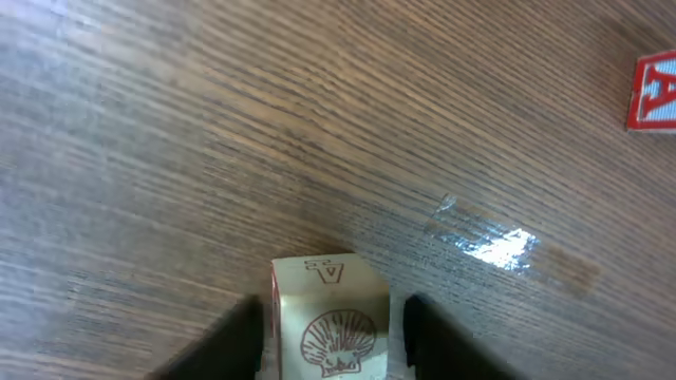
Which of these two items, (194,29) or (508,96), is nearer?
(194,29)

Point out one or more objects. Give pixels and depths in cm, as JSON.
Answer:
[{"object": "red-framed cube", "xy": [654, 90], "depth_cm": 13.5}, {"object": "small wooden cube", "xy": [329, 337], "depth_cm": 9.0}]

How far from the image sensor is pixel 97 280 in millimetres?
103

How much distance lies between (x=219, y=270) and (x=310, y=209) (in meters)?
0.036

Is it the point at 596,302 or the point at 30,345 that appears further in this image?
the point at 596,302

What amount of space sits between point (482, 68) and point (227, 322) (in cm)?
11.8

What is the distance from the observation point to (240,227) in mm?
112

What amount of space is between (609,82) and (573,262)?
0.078 m

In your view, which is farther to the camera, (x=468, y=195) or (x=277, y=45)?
(x=468, y=195)

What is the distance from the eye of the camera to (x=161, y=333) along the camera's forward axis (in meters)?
0.110

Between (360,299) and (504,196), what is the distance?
80mm

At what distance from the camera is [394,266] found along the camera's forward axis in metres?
0.128

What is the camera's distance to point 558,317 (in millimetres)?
153

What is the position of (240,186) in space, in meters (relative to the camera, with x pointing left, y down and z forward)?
(0.032, -0.002, 0.110)

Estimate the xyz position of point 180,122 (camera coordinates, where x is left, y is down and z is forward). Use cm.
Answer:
(4.8, -2.0, 10.3)

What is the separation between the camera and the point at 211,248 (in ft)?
0.361

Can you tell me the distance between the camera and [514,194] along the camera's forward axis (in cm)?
13.7

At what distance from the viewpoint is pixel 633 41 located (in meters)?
0.142
